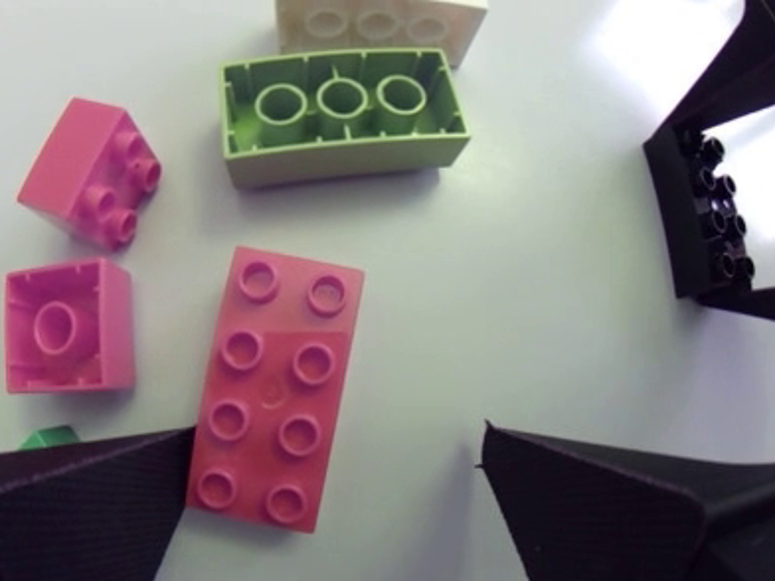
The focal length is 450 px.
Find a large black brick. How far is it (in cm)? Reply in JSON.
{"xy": [710, 194], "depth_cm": 11.3}
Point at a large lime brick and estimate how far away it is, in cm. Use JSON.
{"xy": [344, 115], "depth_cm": 10.4}
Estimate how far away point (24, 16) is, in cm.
12.5
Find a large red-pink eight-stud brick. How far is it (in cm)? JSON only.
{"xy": [271, 388], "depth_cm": 9.6}
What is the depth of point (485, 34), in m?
0.136
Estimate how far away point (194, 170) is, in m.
0.122
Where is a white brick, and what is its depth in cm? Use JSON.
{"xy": [380, 20], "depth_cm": 11.2}
